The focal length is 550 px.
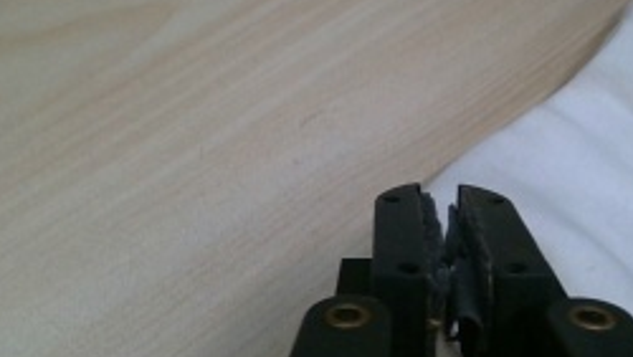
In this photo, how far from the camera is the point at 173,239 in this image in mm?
141

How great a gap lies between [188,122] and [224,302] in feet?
0.175

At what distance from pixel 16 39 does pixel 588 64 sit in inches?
6.78

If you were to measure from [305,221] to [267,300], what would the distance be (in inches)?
0.90

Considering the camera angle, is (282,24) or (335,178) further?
(282,24)

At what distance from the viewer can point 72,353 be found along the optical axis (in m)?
0.127

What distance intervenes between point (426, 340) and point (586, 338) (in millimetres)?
23

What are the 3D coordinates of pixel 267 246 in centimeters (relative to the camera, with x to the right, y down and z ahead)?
(-1.2, 1.7, 14.0)

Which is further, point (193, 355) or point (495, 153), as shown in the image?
point (495, 153)

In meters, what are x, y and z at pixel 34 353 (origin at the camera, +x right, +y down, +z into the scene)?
(-0.061, 0.038, 0.127)

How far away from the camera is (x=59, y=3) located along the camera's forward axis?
18.0cm

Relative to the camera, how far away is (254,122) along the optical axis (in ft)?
0.524

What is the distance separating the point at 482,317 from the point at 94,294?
0.094 metres

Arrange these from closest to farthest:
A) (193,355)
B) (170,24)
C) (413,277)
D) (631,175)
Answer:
1. (413,277)
2. (193,355)
3. (631,175)
4. (170,24)

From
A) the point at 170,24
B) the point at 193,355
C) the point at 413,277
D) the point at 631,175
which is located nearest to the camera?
the point at 413,277

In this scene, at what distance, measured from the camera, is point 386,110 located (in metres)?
0.163

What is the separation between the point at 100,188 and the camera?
0.148 metres

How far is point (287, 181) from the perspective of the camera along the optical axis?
0.492 feet

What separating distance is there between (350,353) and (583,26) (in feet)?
0.550

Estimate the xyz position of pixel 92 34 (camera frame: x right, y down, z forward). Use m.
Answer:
(-0.065, -0.042, 0.174)

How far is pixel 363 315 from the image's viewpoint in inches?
2.80

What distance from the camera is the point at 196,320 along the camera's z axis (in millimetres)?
131

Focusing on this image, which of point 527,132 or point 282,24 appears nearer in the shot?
point 527,132
